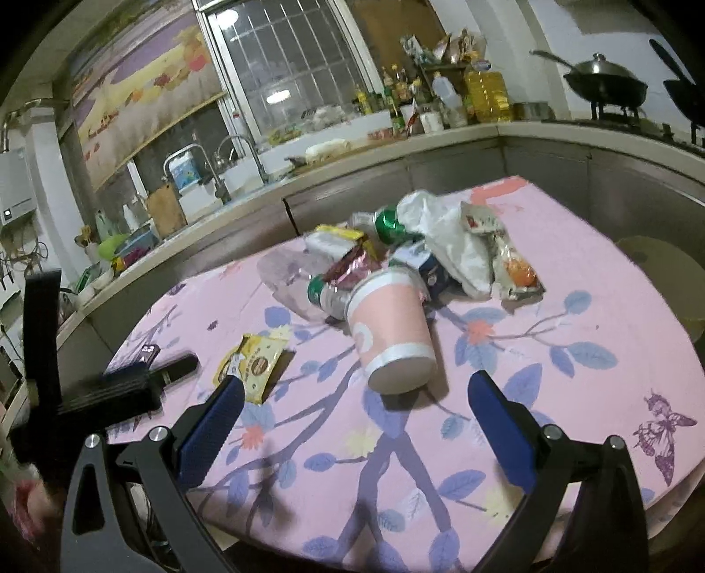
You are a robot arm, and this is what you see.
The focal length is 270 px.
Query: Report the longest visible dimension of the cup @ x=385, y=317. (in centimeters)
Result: 10.0
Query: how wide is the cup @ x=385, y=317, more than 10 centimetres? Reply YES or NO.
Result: NO.
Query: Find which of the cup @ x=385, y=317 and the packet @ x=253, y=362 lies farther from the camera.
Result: packet
